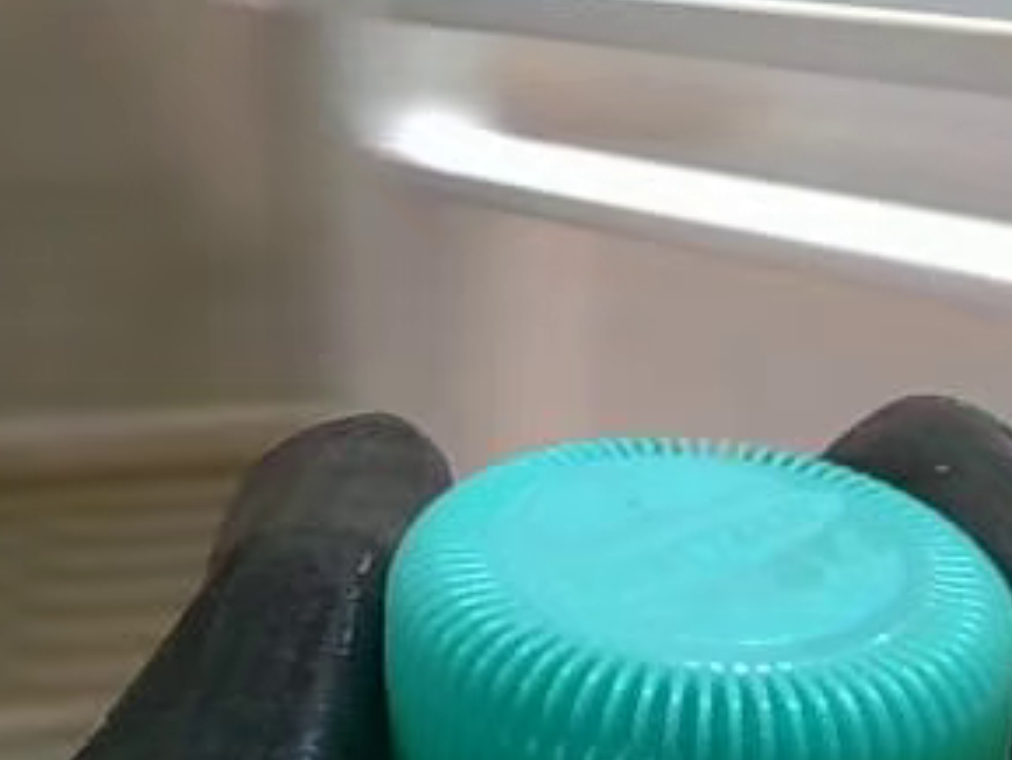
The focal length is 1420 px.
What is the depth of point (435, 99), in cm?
37.2
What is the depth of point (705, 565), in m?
0.069
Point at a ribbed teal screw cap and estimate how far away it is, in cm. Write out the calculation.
Pixel: (702, 681)
Endpoints: (394, 711), (1005, 755)
Apparent size = sqrt((1005 - 394)**2 + (755 - 711)**2) = 613 px
Real size ~ 2.8 cm
Distance from the camera = focal length * real size / apparent size = 1420 * 2.8 / 613 = 6.5 cm
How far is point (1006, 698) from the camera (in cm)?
6.5
